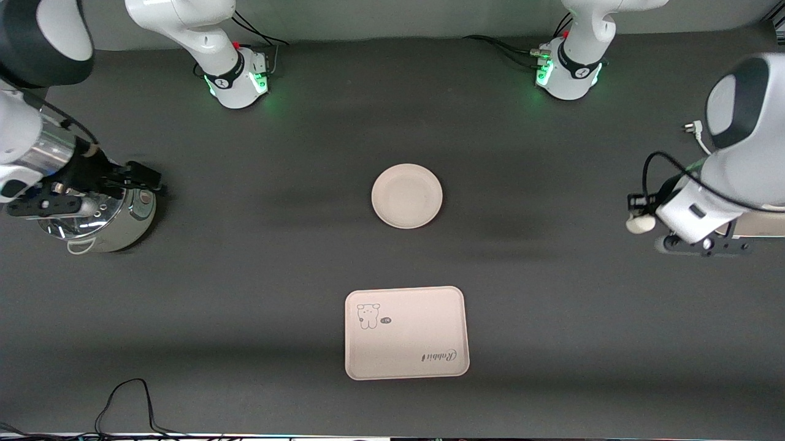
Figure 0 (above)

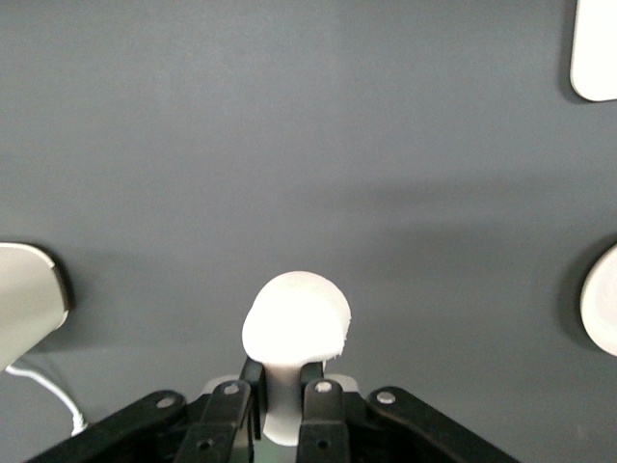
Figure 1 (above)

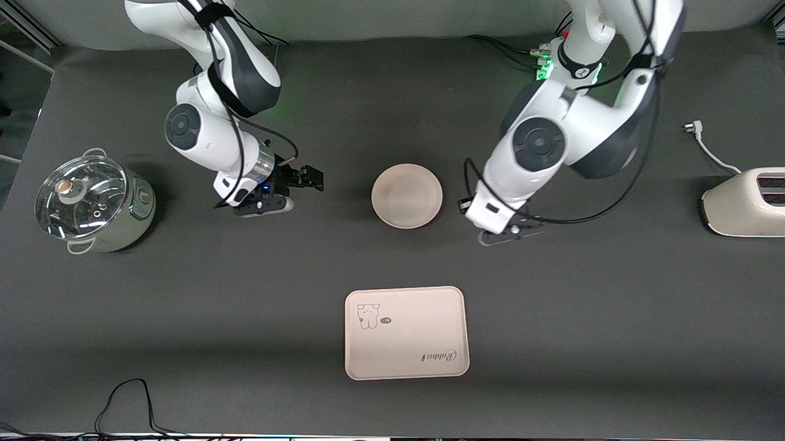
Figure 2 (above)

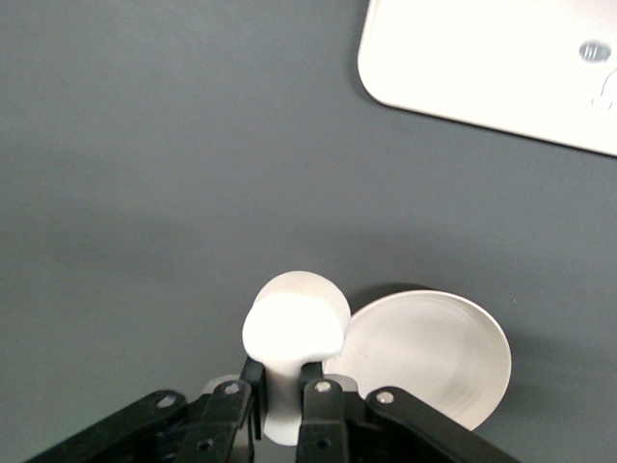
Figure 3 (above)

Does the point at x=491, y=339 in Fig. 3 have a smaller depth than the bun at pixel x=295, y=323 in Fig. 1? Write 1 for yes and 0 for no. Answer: 0
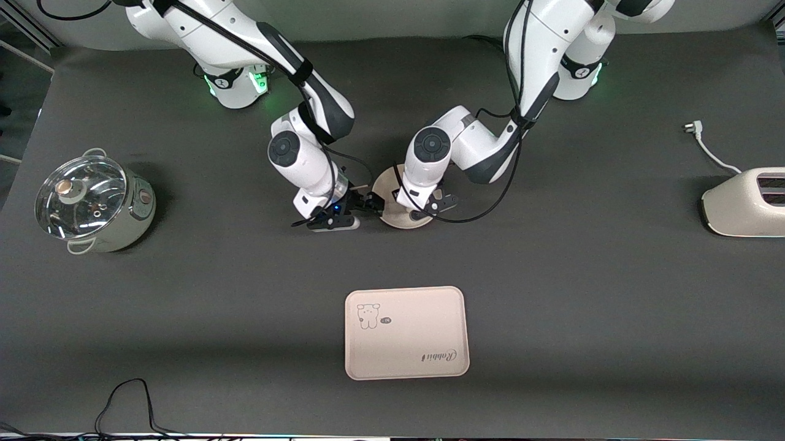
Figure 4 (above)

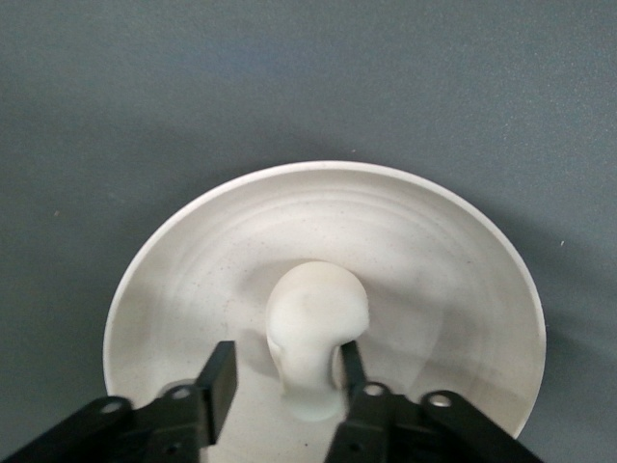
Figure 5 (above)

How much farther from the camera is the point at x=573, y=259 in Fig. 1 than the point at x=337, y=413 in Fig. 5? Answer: 0.323 metres.
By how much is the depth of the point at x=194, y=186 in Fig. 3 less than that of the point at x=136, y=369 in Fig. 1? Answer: 0.212 metres.
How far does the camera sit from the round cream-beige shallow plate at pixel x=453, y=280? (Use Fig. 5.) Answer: Approx. 0.172 metres.
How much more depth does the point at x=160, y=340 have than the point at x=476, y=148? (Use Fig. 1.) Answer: Approx. 0.103 metres.
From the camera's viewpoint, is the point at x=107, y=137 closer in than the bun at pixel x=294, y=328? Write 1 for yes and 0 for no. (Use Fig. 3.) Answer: 0
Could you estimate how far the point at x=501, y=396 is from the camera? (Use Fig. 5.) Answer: Approx. 0.171 metres.
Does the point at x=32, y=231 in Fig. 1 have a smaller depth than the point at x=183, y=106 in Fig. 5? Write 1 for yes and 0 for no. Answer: 0
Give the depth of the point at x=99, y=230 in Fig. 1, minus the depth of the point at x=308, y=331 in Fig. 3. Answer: 0.365 metres.
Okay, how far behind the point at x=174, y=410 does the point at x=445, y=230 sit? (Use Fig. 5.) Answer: Approx. 0.051 metres.
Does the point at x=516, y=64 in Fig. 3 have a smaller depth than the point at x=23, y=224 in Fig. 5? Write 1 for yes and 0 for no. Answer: 0
